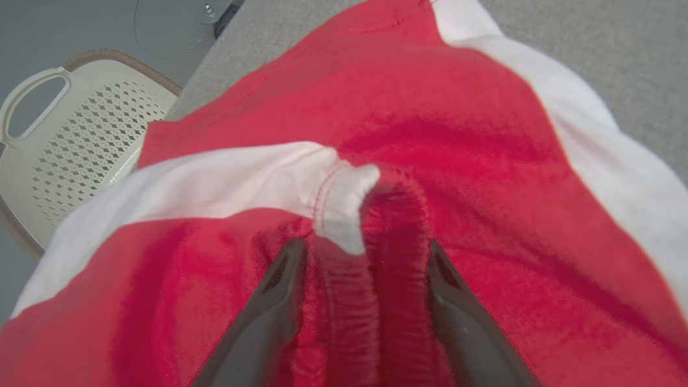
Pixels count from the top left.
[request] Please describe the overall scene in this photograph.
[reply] A red and white piece of fabric is spread over a grey surface, with part of it bunched up between the dark fingers of a gripper. A cream basket with a handle stands in the upper left, beyond the edge of the grey surface.
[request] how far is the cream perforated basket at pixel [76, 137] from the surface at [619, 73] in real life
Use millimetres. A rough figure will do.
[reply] 613 mm
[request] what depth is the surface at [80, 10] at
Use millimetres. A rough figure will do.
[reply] 702 mm
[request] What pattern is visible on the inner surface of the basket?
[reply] Rows of small holes
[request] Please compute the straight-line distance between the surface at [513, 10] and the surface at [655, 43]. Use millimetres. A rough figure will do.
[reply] 62 mm
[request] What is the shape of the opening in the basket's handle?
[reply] The opening in the basket's handle is a rounded, elongated oval.
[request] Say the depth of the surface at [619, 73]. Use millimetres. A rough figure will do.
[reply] 121 mm
